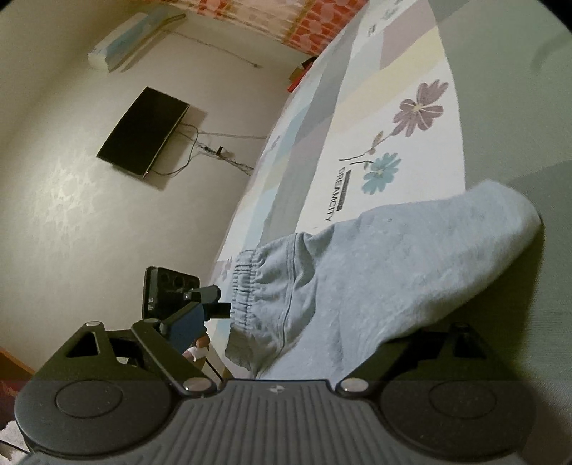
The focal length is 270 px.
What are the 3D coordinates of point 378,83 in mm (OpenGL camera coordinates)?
(186, 301, -402)

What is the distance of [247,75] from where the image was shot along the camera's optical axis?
2145 mm

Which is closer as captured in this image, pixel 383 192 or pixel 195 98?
pixel 383 192

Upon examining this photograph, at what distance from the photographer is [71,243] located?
145.9 centimetres

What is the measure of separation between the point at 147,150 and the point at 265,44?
1620mm

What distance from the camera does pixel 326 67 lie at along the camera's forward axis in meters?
0.87

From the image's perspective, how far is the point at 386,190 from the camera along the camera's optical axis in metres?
0.29

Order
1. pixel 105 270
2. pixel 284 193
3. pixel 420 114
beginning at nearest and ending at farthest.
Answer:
pixel 420 114 → pixel 284 193 → pixel 105 270

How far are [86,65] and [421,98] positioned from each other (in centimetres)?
280.4

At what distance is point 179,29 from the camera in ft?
6.37

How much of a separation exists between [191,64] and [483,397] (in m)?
2.71

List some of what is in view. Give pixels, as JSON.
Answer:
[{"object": "pants", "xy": [411, 272]}]

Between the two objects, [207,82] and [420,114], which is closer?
[420,114]

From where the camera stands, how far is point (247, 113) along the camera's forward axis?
208.6cm

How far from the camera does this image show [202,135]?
6.301ft

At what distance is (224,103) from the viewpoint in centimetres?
202.4

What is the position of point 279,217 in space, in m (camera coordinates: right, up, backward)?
(0.004, 0.065, -0.610)

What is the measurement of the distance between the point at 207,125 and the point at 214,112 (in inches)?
5.66
